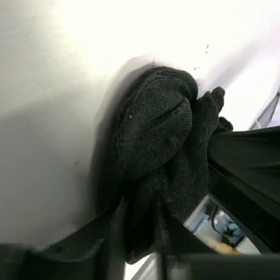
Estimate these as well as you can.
Along the gripper's forward direction, how far do the fingertips have left to the black socks at column 156, row 135? Use a full sentence.

To be level with the black socks at column 156, row 135, the gripper must still advance 13 millimetres.

How far left/right must the TCP travel to sit in line with the black socks at column 156, row 135? Use a full sentence.

The off-center distance of the black socks at column 156, row 135 from the gripper centerline is 8 millimetres right.

